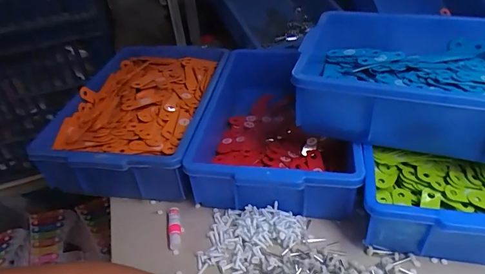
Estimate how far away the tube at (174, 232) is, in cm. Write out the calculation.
Edge pixels: (174, 207), (174, 251)
Physical span: about 6.3 cm
Span in the image = 251 - 207 = 44 px
Focal length: about 360 px
Distance = focal length * physical span / span in the image = 360 * 6.3 / 44 = 51.5 cm
